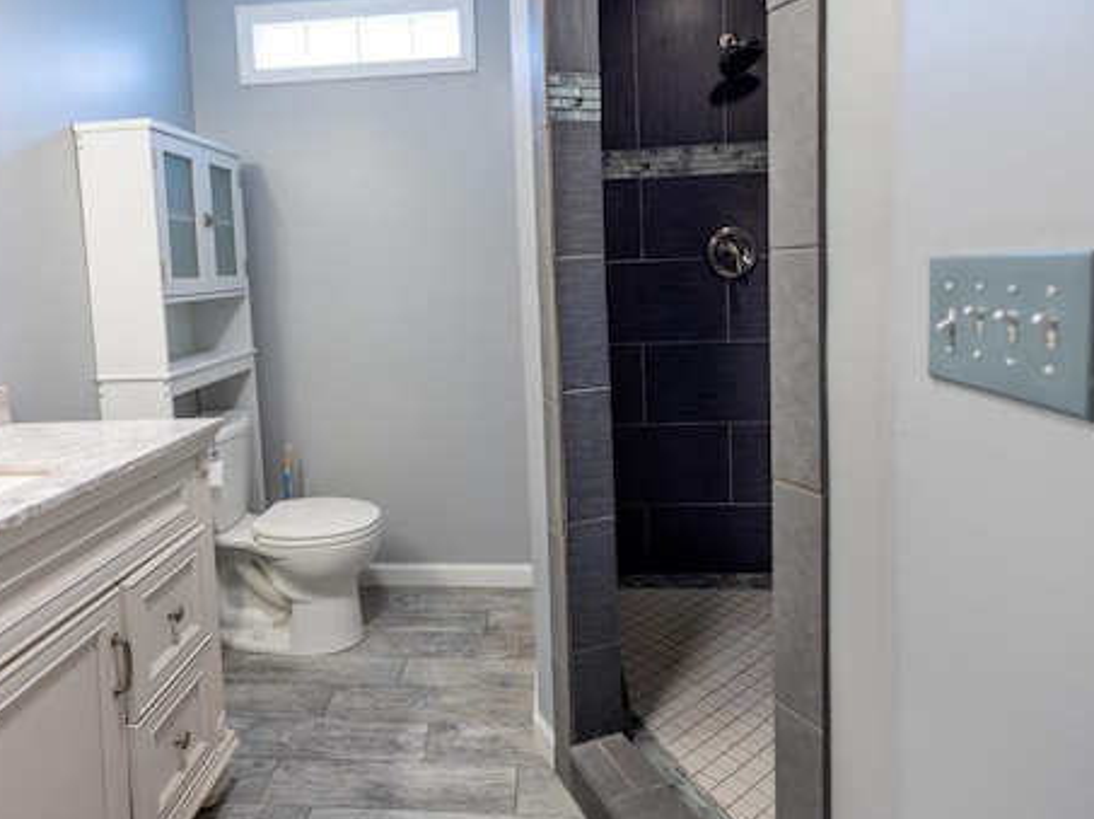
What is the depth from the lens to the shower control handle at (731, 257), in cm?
253.5
